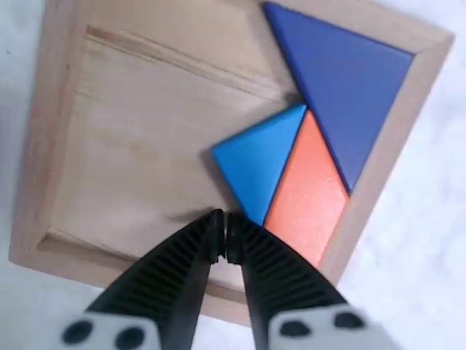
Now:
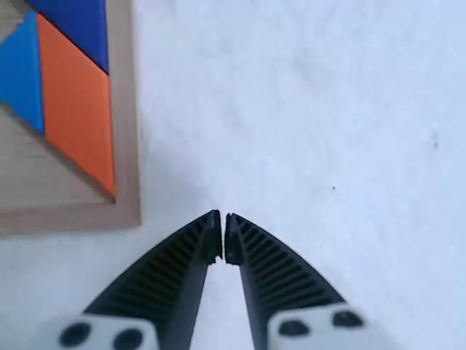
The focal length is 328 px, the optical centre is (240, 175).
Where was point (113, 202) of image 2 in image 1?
hidden
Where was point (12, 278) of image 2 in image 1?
hidden
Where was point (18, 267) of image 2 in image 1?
hidden
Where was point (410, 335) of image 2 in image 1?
out of view
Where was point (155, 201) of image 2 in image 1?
hidden
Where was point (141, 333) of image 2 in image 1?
on the gripper
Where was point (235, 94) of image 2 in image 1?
[446, 231]
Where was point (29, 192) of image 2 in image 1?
hidden
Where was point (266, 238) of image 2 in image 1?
on the gripper
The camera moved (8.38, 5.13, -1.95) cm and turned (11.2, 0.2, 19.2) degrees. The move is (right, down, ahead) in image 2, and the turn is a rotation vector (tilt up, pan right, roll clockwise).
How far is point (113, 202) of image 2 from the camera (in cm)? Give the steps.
Match in image 1: hidden, so can't triangulate
Estimated depth ≈ 13.7 cm
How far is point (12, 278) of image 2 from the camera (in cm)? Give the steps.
Match in image 1: hidden, so can't triangulate
Estimated depth ≈ 13.9 cm
